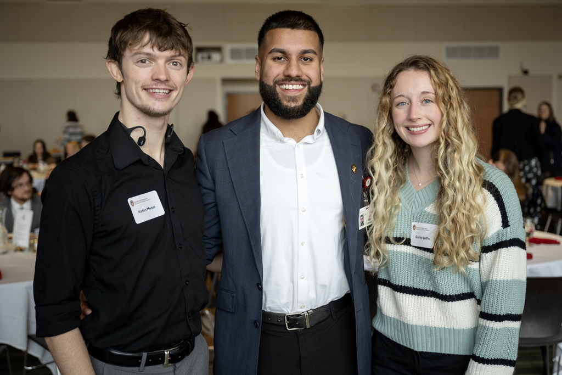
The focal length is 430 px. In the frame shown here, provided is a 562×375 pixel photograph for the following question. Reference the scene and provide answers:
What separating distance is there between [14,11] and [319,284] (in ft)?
33.9

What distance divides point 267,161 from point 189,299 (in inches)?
24.8

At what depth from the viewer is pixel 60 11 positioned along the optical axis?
9195mm

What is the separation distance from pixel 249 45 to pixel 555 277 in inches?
324

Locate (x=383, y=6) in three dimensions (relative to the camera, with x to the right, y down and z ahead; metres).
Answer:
(2.28, -4.01, 9.56)

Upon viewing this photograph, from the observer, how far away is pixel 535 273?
2.71m

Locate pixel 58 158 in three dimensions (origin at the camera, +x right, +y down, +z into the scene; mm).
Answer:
(-4442, -570, 8625)

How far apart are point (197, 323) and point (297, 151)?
749 mm

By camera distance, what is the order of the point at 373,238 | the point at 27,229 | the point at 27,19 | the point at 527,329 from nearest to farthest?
the point at 373,238 → the point at 527,329 → the point at 27,229 → the point at 27,19

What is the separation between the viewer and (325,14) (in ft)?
30.9

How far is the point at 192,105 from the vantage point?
9438mm

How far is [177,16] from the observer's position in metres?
9.39

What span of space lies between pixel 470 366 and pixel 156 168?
1.24 metres

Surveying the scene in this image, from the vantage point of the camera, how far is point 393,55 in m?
9.66

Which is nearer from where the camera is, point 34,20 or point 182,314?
point 182,314

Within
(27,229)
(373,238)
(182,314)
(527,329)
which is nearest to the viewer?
(182,314)

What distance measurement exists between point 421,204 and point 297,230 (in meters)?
0.47

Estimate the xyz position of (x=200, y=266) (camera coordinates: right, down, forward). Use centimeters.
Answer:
(-27, 26, 143)

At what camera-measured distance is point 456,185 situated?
4.92ft

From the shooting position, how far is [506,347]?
142 cm

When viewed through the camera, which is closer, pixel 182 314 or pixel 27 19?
pixel 182 314

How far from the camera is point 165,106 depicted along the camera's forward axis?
4.51 feet

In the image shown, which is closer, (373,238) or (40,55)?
(373,238)
